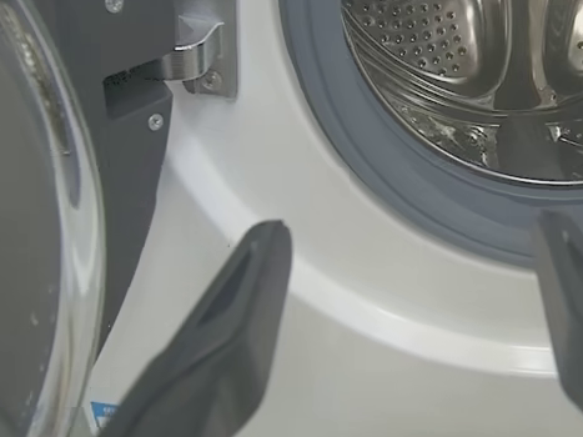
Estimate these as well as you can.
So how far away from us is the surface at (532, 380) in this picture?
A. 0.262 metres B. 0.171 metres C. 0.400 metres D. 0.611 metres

C

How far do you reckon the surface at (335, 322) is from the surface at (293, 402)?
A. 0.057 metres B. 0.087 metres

B

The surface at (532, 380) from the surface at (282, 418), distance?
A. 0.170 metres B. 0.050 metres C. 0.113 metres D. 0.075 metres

A

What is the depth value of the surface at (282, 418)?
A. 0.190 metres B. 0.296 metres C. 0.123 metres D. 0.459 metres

D

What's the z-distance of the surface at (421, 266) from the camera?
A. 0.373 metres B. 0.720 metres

A

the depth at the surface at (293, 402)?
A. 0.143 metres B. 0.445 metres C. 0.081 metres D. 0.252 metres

B

